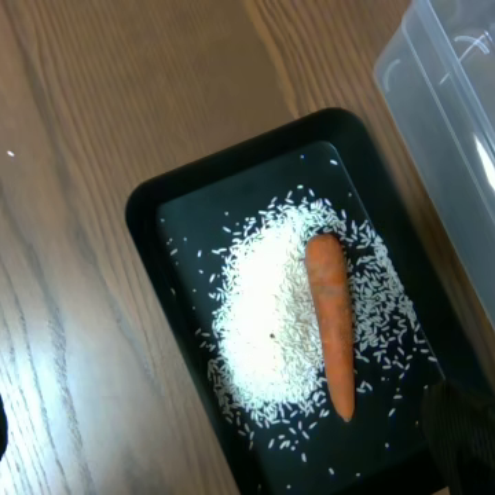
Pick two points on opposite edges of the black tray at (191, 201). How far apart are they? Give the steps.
Real size ≈ 20.1 cm
Edge pixels: (193, 378), (435, 275)
Size in the image = sqrt((435 - 193)^2 + (378 - 275)^2) = 263 px
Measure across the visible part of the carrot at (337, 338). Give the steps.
Real size ≈ 13.8 cm
Edge pixels: (321, 236), (351, 419)
Size in the image = sqrt((351 - 321)^2 + (419 - 236)^2) = 185 px
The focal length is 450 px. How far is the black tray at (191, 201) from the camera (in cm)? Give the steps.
Distance = focal length * real size / size in the image = 450 * 20.1 / 263 = 34.4 cm
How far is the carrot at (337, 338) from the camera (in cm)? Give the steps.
Distance = focal length * real size / size in the image = 450 * 13.8 / 185 = 33.6 cm
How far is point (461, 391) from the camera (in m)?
0.081
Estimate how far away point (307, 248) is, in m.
0.335
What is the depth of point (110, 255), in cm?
34.6
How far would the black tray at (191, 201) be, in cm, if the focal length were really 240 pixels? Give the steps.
Distance = focal length * real size / size in the image = 240 * 20.1 / 263 = 18.3 cm
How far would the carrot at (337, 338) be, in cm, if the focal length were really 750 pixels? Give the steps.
Distance = focal length * real size / size in the image = 750 * 13.8 / 185 = 55.9 cm
